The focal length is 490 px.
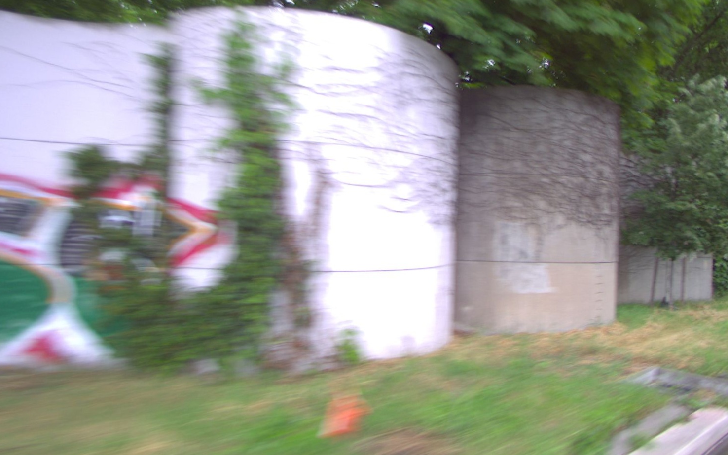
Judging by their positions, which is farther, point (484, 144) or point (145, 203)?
point (484, 144)

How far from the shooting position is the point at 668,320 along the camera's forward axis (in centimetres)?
977

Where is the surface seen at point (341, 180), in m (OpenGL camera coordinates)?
(-0.28, 0.56, -6.10)

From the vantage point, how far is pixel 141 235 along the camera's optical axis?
20.8 ft

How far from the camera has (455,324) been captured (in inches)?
347

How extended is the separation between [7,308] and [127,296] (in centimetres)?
152

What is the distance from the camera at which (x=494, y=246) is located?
28.3 feet

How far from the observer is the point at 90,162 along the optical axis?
20.6 feet

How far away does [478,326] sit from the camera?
28.3 feet

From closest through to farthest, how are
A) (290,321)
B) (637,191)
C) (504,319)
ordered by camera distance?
(290,321), (504,319), (637,191)

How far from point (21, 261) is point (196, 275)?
2253 millimetres

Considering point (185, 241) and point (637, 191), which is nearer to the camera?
point (185, 241)

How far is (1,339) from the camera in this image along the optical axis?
20.1ft

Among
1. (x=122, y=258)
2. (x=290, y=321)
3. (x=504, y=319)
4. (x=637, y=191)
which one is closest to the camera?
(x=290, y=321)

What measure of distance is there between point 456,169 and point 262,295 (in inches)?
152

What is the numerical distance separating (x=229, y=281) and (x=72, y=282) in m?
2.26

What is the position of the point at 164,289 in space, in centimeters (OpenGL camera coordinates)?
(-237, -71, -585)

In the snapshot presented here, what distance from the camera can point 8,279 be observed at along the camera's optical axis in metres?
6.16

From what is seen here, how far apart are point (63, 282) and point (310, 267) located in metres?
3.27

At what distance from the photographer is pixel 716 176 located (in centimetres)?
1072

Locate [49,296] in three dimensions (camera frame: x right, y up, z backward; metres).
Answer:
(-4.02, -0.85, -6.33)

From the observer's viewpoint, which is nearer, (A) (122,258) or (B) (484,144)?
(A) (122,258)

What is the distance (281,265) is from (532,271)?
4907 mm
